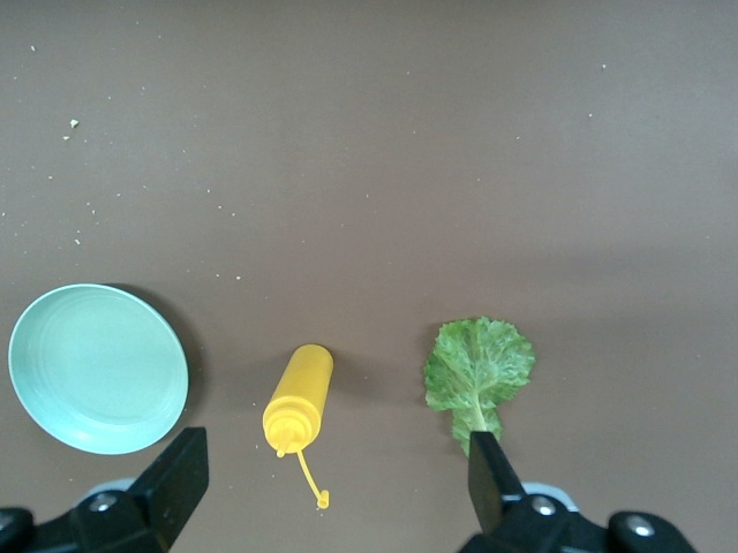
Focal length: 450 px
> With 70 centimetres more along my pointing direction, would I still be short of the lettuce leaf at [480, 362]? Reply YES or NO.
NO.
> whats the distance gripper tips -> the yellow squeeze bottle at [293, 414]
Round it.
Estimated at 20 centimetres.
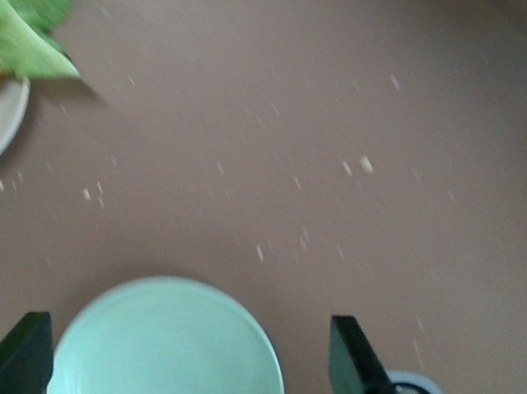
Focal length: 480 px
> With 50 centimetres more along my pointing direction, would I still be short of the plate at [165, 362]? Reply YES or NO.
NO.
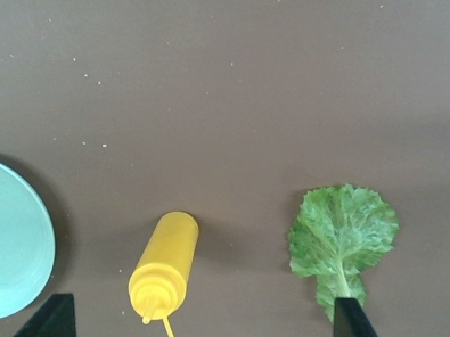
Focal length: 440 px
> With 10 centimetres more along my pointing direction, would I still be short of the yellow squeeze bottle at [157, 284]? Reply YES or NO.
YES.
